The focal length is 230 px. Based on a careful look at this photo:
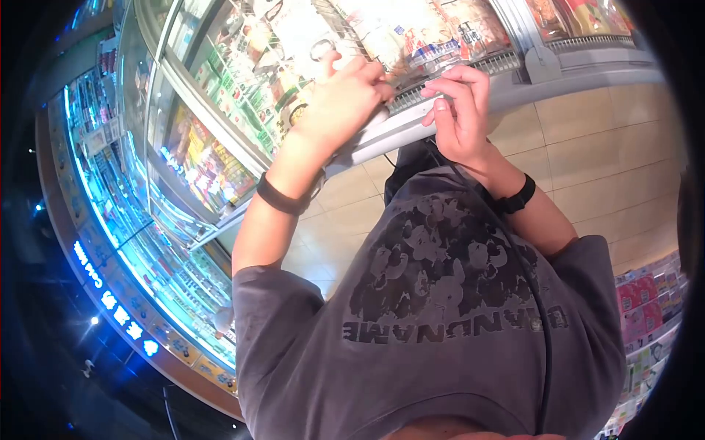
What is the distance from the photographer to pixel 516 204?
0.837ft

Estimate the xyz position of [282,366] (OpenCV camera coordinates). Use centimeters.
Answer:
(-7.4, 15.6, 20.0)

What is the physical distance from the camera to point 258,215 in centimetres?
28.3

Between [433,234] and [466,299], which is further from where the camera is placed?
[433,234]

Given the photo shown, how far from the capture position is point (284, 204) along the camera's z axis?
281mm

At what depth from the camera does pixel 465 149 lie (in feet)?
0.785

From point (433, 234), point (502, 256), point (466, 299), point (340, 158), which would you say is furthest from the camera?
point (340, 158)

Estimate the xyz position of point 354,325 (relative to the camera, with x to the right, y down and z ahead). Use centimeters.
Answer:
(0.4, 10.8, 22.0)

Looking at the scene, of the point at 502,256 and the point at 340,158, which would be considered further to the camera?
the point at 340,158

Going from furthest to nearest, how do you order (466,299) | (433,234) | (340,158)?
(340,158) > (433,234) > (466,299)

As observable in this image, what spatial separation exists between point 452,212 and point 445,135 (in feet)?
0.538

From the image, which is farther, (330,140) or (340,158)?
(340,158)

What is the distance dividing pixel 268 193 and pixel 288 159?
5.1 centimetres

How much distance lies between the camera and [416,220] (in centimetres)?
33.4

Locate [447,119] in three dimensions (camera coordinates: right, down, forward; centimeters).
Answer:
(11.1, -11.8, 22.2)

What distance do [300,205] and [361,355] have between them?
0.665 ft

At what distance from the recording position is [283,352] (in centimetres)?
21.4

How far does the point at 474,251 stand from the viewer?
0.249m

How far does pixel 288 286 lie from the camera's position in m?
0.298

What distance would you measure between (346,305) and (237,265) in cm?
18.2

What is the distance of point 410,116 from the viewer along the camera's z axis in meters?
0.330

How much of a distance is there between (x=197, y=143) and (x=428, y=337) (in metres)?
1.538

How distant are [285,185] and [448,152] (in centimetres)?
21.0
